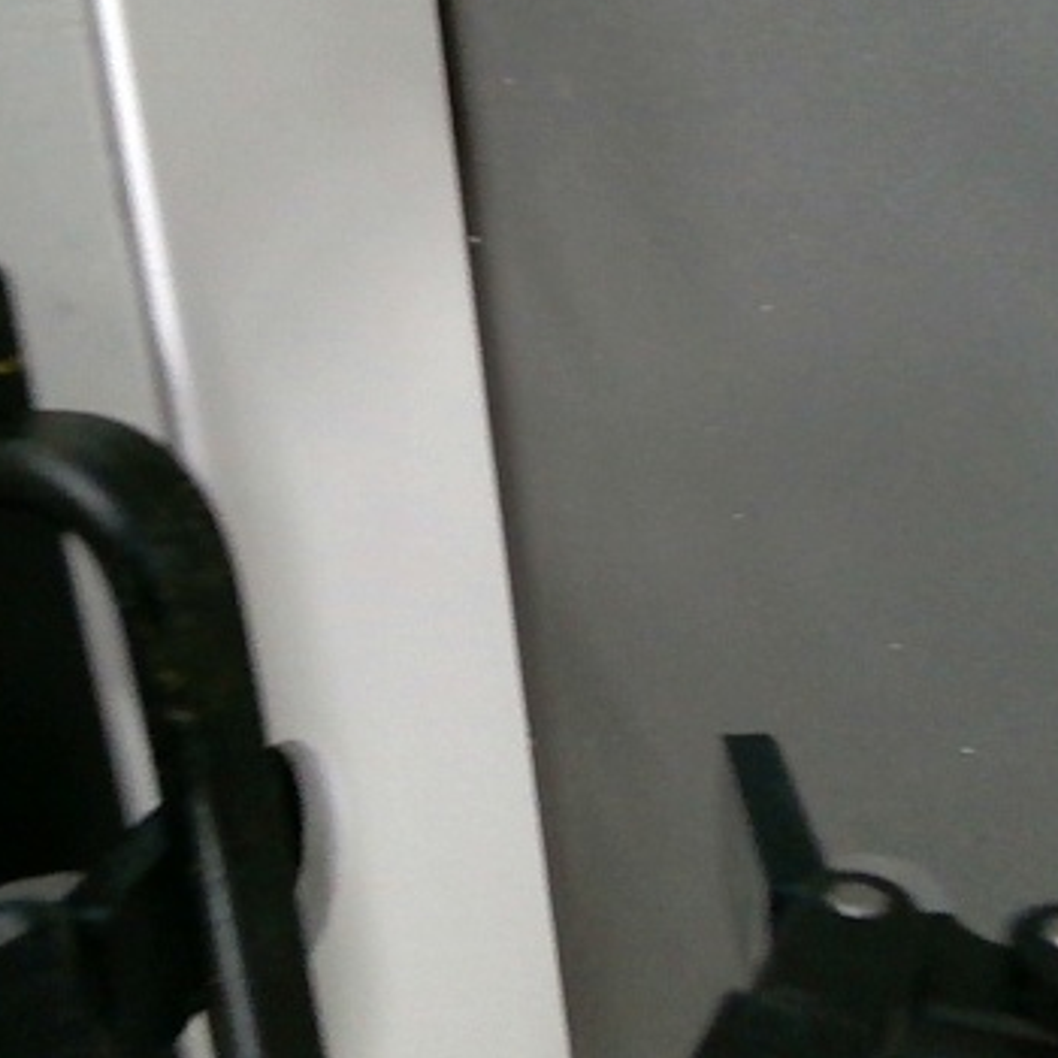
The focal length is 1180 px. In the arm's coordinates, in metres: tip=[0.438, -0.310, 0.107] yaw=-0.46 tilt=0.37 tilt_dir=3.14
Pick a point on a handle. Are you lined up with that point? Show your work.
Handle: at (167, 660)
Where the gripper would land: (692, 546)
Gap right in the picture ≈ -0.020 m
Gap up in the picture ≈ 0.043 m (measured parallel to the ground, though from here the point appears below the landing spot)
Picture right, in the arm's axes = (cos(yaw), sin(yaw)) = (cos(-0.46), sin(-0.46)) = (0.896, -0.444)
Picture up, in the arm's axes = (-sin(yaw), cos(yaw)) = (0.444, 0.896)
Move = gap right × picture right + gap up × picture up = -0.020 × (0.896, -0.444) + 0.043 × (0.444, 0.896) = (0.001, 0.047) m
Goal = tip + move = (0.438, -0.310) + (0.001, 0.047) = (0.439, -0.263) m
Length of the move = √(0.001² + 0.047²) = 0.047 m
Lined up (within 0.02 m)? 0.047 ≥ 0.02, so no
